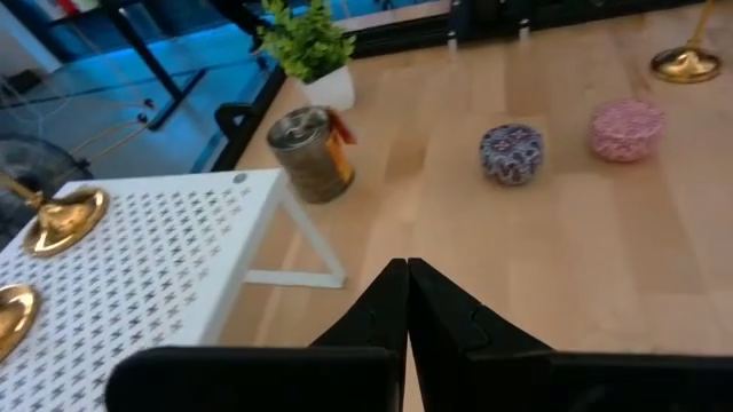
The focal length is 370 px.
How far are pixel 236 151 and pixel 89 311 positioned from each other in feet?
1.261

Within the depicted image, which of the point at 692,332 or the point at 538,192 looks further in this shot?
the point at 538,192

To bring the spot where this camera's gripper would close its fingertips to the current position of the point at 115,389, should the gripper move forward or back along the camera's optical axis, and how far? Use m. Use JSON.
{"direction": "back", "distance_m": 0.073}

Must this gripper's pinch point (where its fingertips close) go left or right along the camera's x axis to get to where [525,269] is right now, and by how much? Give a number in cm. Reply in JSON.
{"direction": "right", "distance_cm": 13.1}

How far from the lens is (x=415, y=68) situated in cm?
60.7

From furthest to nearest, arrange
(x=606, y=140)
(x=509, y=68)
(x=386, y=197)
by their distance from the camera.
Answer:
(x=509, y=68)
(x=386, y=197)
(x=606, y=140)

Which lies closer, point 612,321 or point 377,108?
point 612,321

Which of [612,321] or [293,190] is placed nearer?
[612,321]

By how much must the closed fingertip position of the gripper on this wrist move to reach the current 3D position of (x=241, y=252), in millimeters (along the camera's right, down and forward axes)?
(-89, 7, 117)

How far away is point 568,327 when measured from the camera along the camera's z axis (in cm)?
29.5

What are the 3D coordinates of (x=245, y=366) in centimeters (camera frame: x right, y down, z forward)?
(-1.2, 1.5, 3.5)

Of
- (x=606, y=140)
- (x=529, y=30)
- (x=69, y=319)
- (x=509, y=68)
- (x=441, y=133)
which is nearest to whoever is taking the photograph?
(x=69, y=319)

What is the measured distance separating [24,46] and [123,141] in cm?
269.8

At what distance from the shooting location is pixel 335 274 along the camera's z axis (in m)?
0.363

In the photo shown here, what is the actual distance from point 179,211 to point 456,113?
37.0 cm

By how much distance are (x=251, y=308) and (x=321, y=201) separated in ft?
0.483

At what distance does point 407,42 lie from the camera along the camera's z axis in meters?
0.643

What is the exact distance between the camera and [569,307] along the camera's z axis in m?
0.304

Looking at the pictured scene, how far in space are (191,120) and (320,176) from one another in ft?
8.773

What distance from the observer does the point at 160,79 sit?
9.467 feet

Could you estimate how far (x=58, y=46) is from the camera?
4193 millimetres

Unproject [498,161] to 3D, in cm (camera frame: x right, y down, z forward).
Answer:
(13.0, -4.9, 37.5)

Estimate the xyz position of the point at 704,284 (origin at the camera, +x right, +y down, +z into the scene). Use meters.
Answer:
(0.262, 0.058, 0.287)

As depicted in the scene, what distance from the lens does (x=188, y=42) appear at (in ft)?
12.498

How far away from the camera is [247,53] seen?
3.223m

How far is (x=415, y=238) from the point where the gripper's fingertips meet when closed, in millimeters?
284

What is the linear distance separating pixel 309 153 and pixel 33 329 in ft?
0.874
